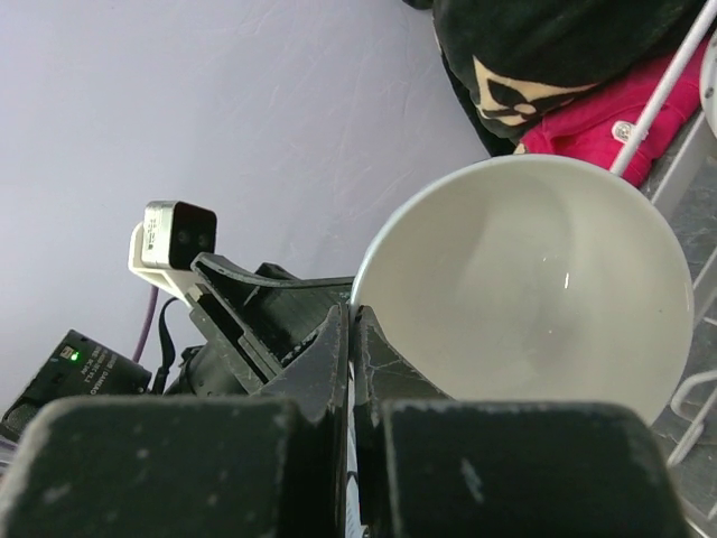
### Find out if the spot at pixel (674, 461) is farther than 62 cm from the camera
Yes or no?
No.

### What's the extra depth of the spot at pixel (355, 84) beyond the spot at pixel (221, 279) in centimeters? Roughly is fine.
~33 cm.

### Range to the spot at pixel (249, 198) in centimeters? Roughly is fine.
~59 cm.

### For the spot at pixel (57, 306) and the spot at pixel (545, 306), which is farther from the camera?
The spot at pixel (57, 306).

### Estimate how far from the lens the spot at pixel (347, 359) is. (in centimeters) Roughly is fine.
~10 cm.

